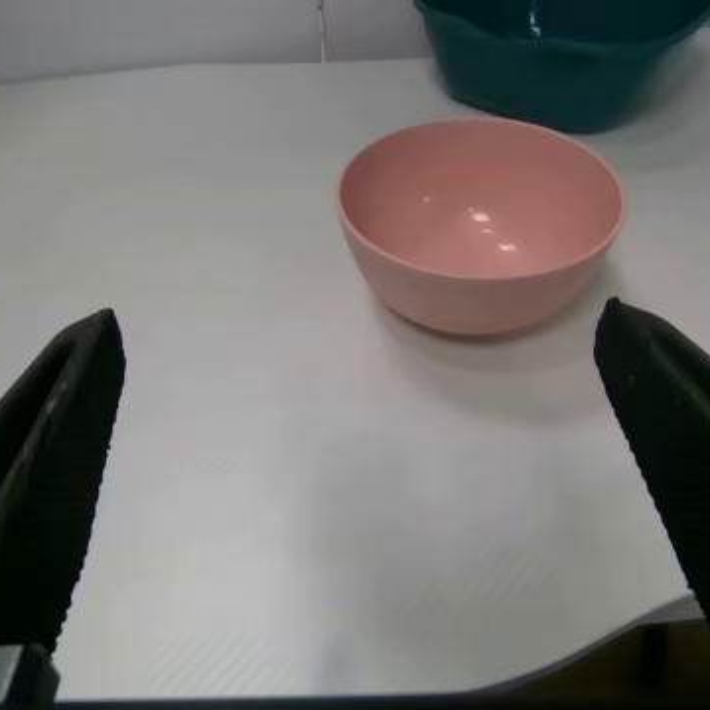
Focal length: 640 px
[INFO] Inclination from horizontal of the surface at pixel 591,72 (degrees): 66
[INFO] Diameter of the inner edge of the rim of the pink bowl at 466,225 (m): 0.147
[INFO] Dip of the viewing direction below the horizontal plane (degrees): 47
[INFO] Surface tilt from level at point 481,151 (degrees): 75
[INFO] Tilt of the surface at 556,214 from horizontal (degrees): 67
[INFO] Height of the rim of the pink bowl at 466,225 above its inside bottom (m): 0.066
